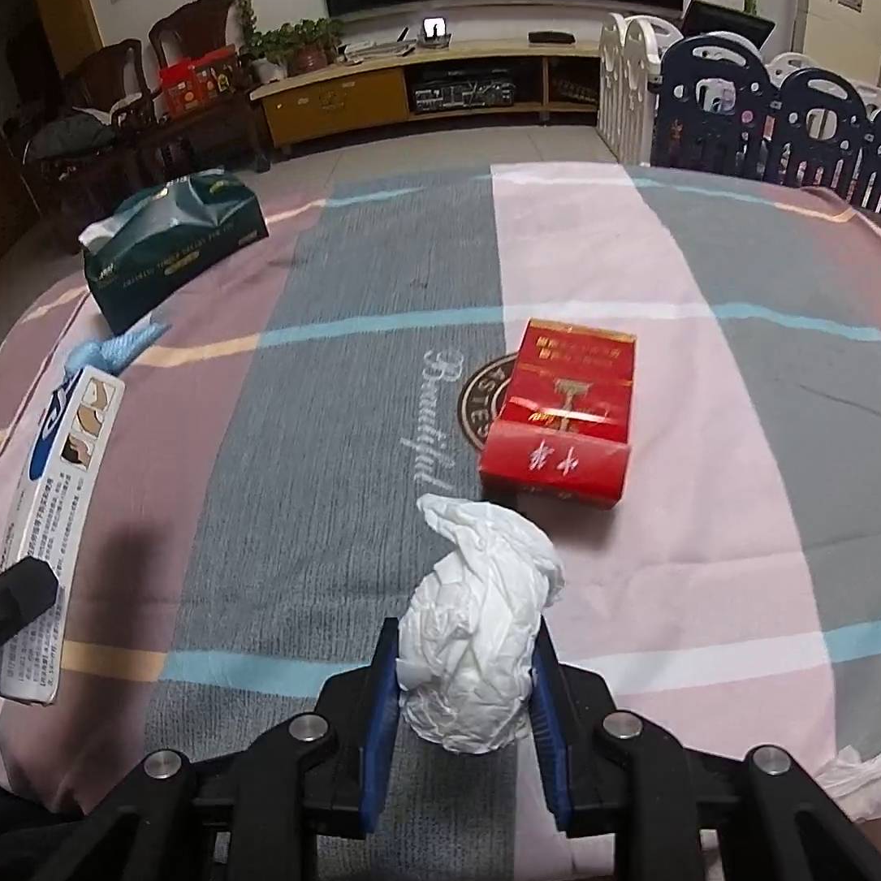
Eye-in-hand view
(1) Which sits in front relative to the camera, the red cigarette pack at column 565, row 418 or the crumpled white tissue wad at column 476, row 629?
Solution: I'd say the crumpled white tissue wad.
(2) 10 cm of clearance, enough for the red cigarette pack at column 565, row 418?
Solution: yes
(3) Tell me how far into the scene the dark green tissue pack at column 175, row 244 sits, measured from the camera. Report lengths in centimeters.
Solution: Somewhere near 30.7 cm.
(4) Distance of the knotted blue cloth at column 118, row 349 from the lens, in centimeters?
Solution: Looks like 29.0 cm.
